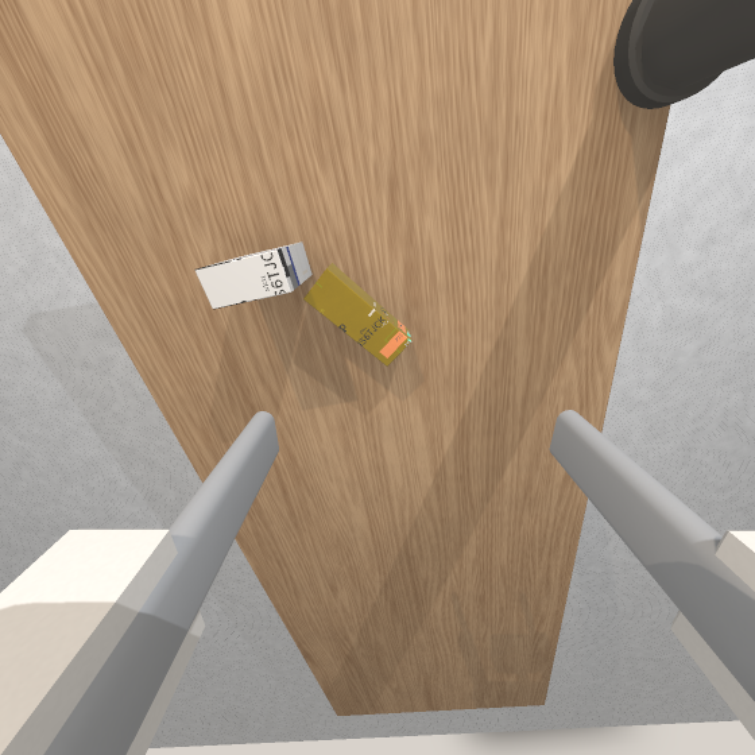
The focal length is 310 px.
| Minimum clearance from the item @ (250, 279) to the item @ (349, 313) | 0.9 cm |
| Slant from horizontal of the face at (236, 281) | 0° |
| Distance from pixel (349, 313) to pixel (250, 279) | 9.9 cm |
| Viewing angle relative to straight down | 27° |
